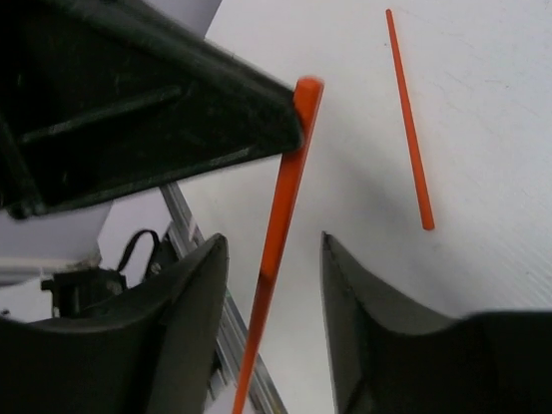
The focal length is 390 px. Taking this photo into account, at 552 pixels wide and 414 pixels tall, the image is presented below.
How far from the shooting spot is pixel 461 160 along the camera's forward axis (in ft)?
0.855

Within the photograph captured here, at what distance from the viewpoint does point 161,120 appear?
0.376ft

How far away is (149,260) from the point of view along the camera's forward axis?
557 mm

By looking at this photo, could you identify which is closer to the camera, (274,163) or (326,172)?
(326,172)

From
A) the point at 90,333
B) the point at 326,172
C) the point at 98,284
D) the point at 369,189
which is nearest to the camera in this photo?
the point at 90,333

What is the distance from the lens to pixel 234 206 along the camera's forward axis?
0.450 m

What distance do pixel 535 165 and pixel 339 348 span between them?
206 millimetres

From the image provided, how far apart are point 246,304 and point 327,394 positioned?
5.07 inches

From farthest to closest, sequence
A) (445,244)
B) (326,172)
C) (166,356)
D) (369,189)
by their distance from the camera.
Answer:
(326,172), (369,189), (445,244), (166,356)

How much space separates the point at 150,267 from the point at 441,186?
418mm

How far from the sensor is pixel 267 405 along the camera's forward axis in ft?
1.209

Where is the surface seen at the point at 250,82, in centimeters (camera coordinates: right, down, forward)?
(-0.7, -3.4, 10.5)

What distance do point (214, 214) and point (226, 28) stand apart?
0.253 metres

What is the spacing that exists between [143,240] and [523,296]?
0.524 meters

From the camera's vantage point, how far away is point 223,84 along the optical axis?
0.106m

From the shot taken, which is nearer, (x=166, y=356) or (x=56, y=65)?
(x=166, y=356)

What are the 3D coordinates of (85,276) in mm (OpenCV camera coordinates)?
(-195, 72, 407)

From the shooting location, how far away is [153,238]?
1.893 feet

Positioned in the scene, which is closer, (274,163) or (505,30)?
(505,30)

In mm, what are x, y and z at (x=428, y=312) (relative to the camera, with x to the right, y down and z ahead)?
(31, 21, 78)

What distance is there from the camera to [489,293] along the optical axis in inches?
9.32

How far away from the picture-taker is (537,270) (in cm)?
21.9
